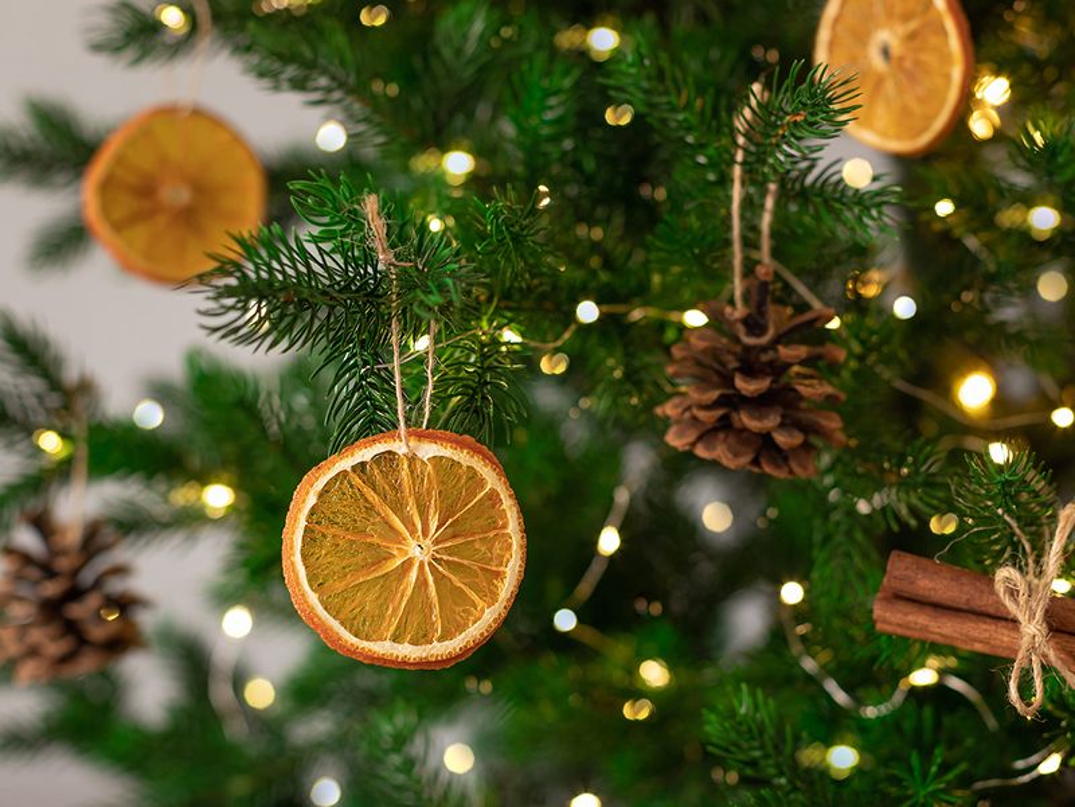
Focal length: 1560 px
- Give me a length estimate for the twine hanging string at column 394, row 293. Answer in millimeters.
- 69 mm
- how wide would u say the hanging ornament at column 405, row 535 is
Answer in millimeters.
- 67 mm
- Between the twine hanging string at column 394, row 293 and the pine cone at column 754, row 389, how far is it, in millimeters?
- 122 mm
- Set the gripper width for the pine cone at column 754, row 389: how wide is it, in millimeters?
- 55 mm
- Tell me the distance from the viewpoint to the pine cone at column 754, row 389. Answer in millimeters.
- 485 mm
- Measure the hanging ornament at column 405, row 535 for me, longest side. Answer in millimeters.
- 131 mm
- What is the distance between the hanging ornament at column 405, row 535 and the evergreen branch at column 293, row 293, measured point to point, in millimeters?
- 74 mm
- The twine hanging string at column 394, row 293: how wide, in millimeters?
- 11 mm
